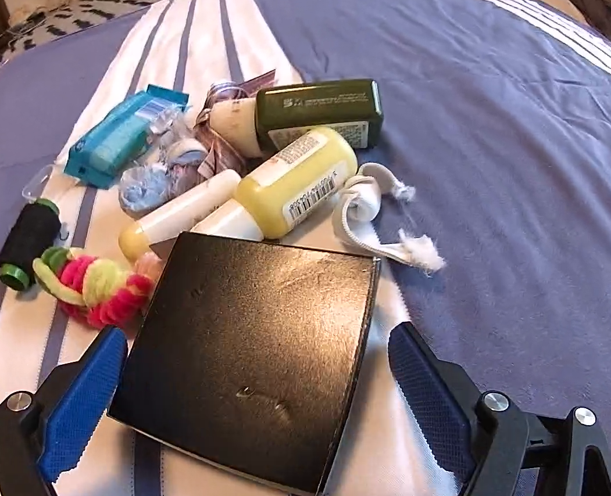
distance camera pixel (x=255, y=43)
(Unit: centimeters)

31.6 centimeters

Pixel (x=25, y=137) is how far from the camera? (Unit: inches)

10.1 inches

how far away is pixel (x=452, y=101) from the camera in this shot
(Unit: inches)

8.8 inches

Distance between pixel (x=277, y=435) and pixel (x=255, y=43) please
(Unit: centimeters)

34.6 centimeters

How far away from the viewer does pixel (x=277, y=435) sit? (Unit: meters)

0.086 meters

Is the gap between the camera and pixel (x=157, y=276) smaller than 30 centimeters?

yes

